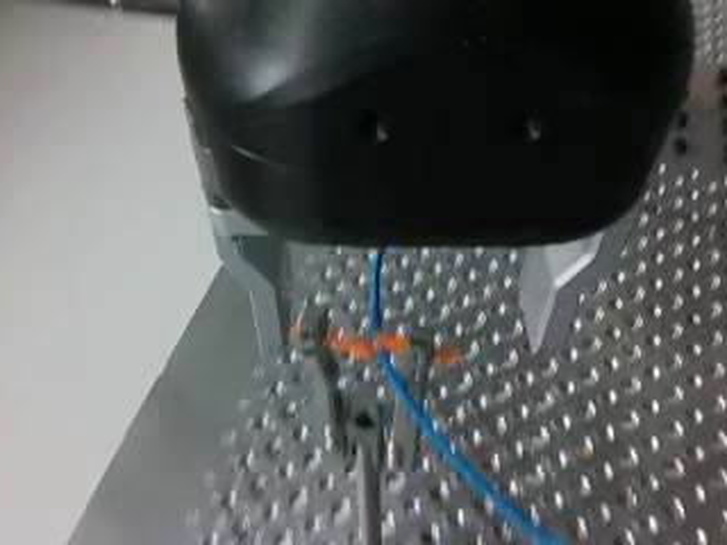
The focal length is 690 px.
### which one is more distant pixel (151,298) or pixel (580,432)
Options: pixel (580,432) | pixel (151,298)
pixel (151,298)

### Give the depth of pixel (573,516) relative to the camera.
Options: 46 centimeters | 30 centimeters | 20 centimeters | 70 centimeters
30 centimeters

### Please tell me the depth of pixel (539,484) as seen from the camera.
Options: 113 centimeters | 31 centimeters | 59 centimeters | 215 centimeters
31 centimeters

### Estimate the distance that separates pixel (246,373) and pixel (516,287).
Options: 16 centimeters | 7 centimeters
16 centimeters

### Let me know the depth of pixel (246,373).
Options: 12 centimeters | 17 centimeters | 25 centimeters | 36 centimeters
36 centimeters

### Range to pixel (516,287)?
Options: 39 centimeters | 19 centimeters
39 centimeters

### From the camera, how far is pixel (110,387)?
Options: 37 centimeters | 11 centimeters | 20 centimeters | 6 centimeters
37 centimeters

